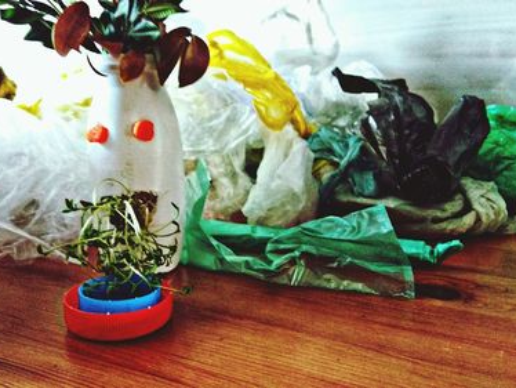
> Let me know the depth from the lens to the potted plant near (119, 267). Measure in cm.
It's about 44.4cm away.
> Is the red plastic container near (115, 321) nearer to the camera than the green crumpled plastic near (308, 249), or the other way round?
The red plastic container, it seems.
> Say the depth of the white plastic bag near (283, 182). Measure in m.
That's 0.611m.
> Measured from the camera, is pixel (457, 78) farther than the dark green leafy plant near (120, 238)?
yes
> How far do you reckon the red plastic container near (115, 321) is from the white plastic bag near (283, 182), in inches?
Roughly 8.4in in a straight line.
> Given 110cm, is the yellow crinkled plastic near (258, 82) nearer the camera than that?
yes
